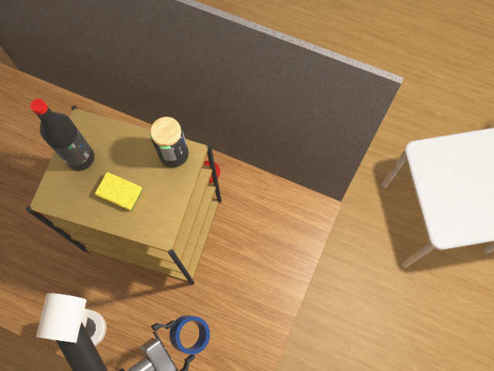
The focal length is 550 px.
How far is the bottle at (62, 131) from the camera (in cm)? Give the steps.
True size: about 7.1 cm
Endpoints: (49, 144), (73, 123)
Size in pixels = sqrt((73 - 49)^2 + (144 - 123)^2) = 32 px
Depth = focal length * true size / size in pixels = 550 * 7.1 / 32 = 122.0 cm
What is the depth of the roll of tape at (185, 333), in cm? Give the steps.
True size: about 10.7 cm
Endpoints: (170, 329), (209, 339)
Size in pixels = sqrt((209 - 170)^2 + (339 - 329)^2) = 40 px
Depth = focal length * true size / size in pixels = 550 * 10.7 / 40 = 147.1 cm
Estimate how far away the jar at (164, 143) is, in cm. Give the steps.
True size: about 7.3 cm
Endpoints: (154, 147), (183, 137)
Size in pixels = sqrt((183 - 154)^2 + (147 - 137)^2) = 31 px
Depth = focal length * true size / size in pixels = 550 * 7.3 / 31 = 129.5 cm
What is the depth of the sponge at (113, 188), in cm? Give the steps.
True size: about 10.5 cm
Endpoints: (100, 183), (137, 199)
Size in pixels = sqrt((137 - 100)^2 + (199 - 183)^2) = 40 px
Depth = focal length * true size / size in pixels = 550 * 10.5 / 40 = 144.4 cm
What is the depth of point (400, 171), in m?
2.621
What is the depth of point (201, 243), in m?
1.861
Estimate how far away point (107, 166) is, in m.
1.439
